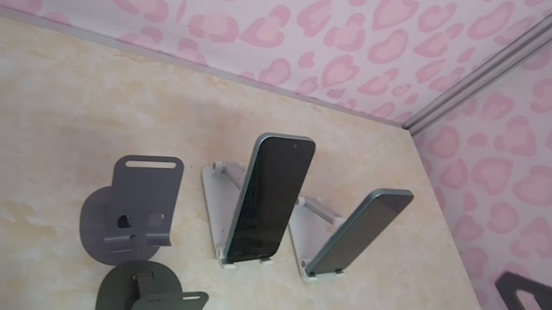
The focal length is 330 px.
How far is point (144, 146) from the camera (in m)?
0.397
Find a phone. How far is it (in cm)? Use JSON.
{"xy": [281, 156], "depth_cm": 32.2}
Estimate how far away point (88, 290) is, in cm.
30.5
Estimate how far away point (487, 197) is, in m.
0.677
